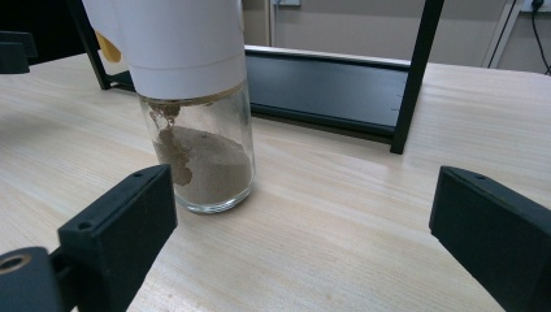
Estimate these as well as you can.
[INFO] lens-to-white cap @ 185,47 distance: 162 millimetres
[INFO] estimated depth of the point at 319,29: 1469 millimetres
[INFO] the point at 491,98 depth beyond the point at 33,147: 108 millimetres
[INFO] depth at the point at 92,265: 61 millimetres
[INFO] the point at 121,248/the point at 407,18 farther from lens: the point at 407,18
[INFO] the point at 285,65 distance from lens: 564 millimetres
